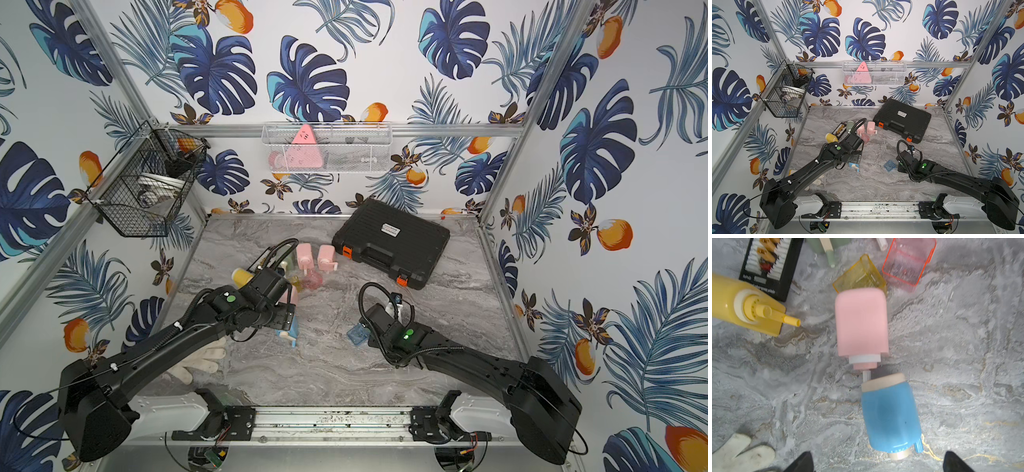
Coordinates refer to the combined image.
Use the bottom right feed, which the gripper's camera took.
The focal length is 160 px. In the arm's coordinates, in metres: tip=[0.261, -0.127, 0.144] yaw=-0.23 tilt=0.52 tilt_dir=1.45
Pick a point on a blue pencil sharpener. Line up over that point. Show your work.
Blue pencil sharpener: at (890, 414)
Where the gripper would land: (882, 431)
Gap right in the picture ~ 0.008 m
Gap up in the picture ~ 0.015 m
Picture right, in the arm's axes = (cos(yaw), sin(yaw)) = (cos(-0.23), sin(-0.23)) = (0.974, -0.228)
Picture up, in the arm's axes = (-sin(yaw), cos(yaw)) = (0.228, 0.974)
Move = gap right * picture right + gap up * picture up = 0.008 * (0.974, -0.228) + 0.015 * (0.228, 0.974) = (0.011, 0.013) m
New position = tip + move = (0.261, -0.127) + (0.011, 0.013) = (0.272, -0.114) m
Length of the move = sqrt(0.011**2 + 0.013**2) = 0.017 m
Lined up before the move (within 0.02 m)? 0.017 < 0.02, so yes
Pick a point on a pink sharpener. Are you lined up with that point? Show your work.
Pink sharpener: at (861, 320)
Where the gripper would land: (882, 431)
Gap right in the picture ~ -0.020 m
Gap up in the picture ~ 0.100 m
Picture right, in the arm's axes = (cos(yaw), sin(yaw)) = (cos(-0.23), sin(-0.23)) = (0.974, -0.228)
Picture up, in the arm's axes = (-sin(yaw), cos(yaw)) = (0.228, 0.974)
Move = gap right * picture right + gap up * picture up = -0.020 * (0.974, -0.228) + 0.100 * (0.228, 0.974) = (0.003, 0.102) m
New position = tip + move = (0.261, -0.127) + (0.003, 0.102) = (0.264, -0.025) m
Length of the move = sqrt(0.003**2 + 0.102**2) = 0.102 m
Lined up (within 0.02 m)? 0.102 >= 0.02, so no
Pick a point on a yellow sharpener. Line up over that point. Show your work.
Yellow sharpener: at (729, 302)
Where the gripper would land: (882, 431)
Gap right in the picture ~ -0.158 m
Gap up in the picture ~ 0.122 m
Picture right, in the arm's axes = (cos(yaw), sin(yaw)) = (cos(-0.23), sin(-0.23)) = (0.974, -0.228)
Picture up, in the arm's axes = (-sin(yaw), cos(yaw)) = (0.228, 0.974)
Move = gap right * picture right + gap up * picture up = -0.158 * (0.974, -0.228) + 0.122 * (0.228, 0.974) = (-0.126, 0.155) m
New position = tip + move = (0.261, -0.127) + (-0.126, 0.155) = (0.135, 0.028) m
Length of the move = sqrt((-0.126)**2 + 0.155**2) = 0.200 m
Lined up before the move (within 0.02 m)? 0.200 >= 0.02, so no
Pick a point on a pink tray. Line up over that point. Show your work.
Pink tray: at (908, 262)
Where the gripper would land: (882, 431)
Gap right in the picture ~ 0.037 m
Gap up in the picture ~ 0.206 m
Picture right, in the arm's axes = (cos(yaw), sin(yaw)) = (cos(-0.23), sin(-0.23)) = (0.974, -0.228)
Picture up, in the arm's axes = (-sin(yaw), cos(yaw)) = (0.228, 0.974)
Move = gap right * picture right + gap up * picture up = 0.037 * (0.974, -0.228) + 0.206 * (0.228, 0.974) = (0.083, 0.192) m
New position = tip + move = (0.261, -0.127) + (0.083, 0.192) = (0.344, 0.065) m
Length of the move = sqrt(0.083**2 + 0.192**2) = 0.209 m
Lined up before the move (within 0.02 m)? 0.209 >= 0.02, so no
